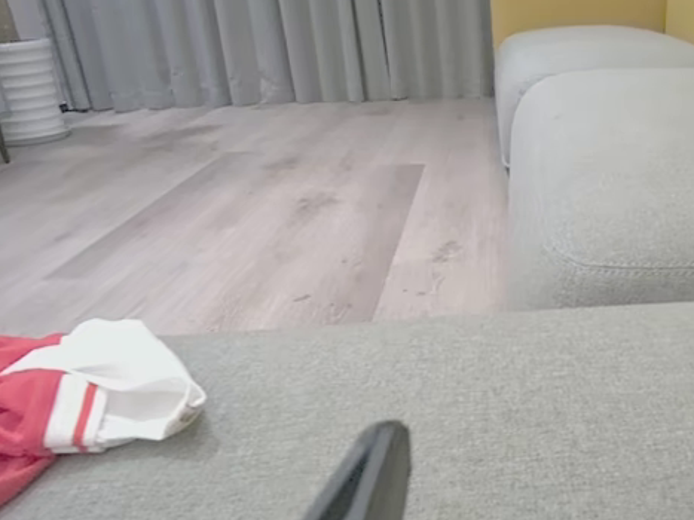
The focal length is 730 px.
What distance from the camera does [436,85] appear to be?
3.699m

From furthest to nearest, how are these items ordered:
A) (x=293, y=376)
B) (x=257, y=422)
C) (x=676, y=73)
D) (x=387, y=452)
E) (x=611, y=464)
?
(x=676, y=73)
(x=293, y=376)
(x=257, y=422)
(x=611, y=464)
(x=387, y=452)

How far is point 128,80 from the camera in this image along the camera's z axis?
3.955 metres

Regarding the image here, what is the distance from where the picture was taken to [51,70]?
330.0 centimetres

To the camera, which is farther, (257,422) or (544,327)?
(544,327)

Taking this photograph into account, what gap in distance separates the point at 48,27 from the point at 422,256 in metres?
2.919

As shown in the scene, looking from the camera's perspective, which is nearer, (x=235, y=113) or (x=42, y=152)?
(x=42, y=152)

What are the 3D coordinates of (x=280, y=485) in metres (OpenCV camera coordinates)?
(-0.024, 0.081, 0.267)

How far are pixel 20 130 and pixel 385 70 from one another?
153.5 cm

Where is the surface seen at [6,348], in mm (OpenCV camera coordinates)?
(-165, 47, 412)

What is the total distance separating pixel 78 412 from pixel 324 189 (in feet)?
6.341

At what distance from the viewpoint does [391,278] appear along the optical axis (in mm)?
1513

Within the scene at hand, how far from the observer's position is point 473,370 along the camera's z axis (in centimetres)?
33.0

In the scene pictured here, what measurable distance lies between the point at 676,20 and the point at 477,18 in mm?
1319

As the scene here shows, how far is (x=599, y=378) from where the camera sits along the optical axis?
300 millimetres

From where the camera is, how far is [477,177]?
2190mm

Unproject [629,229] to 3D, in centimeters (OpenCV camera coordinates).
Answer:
(23.4, -3.0, 58.9)

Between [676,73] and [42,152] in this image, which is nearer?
[676,73]

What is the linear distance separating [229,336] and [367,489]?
353 millimetres

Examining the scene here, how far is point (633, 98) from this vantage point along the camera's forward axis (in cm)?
104.1

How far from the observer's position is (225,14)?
378.0cm

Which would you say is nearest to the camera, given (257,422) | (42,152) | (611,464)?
(611,464)

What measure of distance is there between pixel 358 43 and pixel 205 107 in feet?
2.599
